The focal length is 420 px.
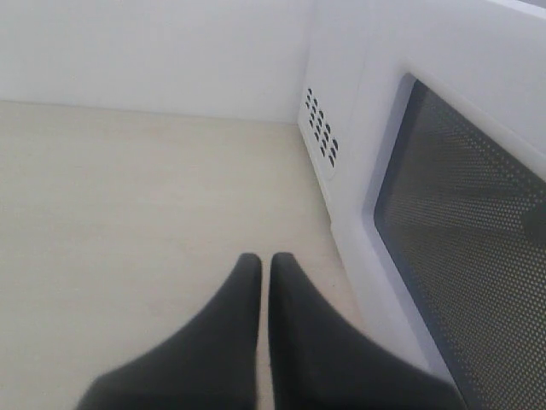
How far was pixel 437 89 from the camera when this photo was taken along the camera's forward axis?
0.248m

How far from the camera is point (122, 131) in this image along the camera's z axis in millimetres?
587

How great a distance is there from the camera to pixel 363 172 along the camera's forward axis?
1.203ft

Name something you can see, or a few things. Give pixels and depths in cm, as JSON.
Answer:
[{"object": "counter", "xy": [129, 257], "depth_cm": 38.3}]

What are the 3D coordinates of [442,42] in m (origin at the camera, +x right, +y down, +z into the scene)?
(0.099, -0.083, 0.246)

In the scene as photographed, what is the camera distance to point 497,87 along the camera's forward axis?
0.195 m

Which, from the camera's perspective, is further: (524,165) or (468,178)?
(468,178)

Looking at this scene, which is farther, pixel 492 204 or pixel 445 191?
pixel 445 191

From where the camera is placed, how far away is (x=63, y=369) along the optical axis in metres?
0.286

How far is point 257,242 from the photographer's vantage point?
0.420 m

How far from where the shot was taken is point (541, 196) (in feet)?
0.616

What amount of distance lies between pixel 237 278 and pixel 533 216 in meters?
0.159

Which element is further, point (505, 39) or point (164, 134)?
point (164, 134)

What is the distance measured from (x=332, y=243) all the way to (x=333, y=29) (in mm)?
246

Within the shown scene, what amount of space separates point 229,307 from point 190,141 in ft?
1.716

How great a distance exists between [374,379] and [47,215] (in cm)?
43.1

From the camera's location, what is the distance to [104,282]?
13.98 inches

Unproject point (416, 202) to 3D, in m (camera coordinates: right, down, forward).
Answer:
(0.101, 0.012, 0.292)
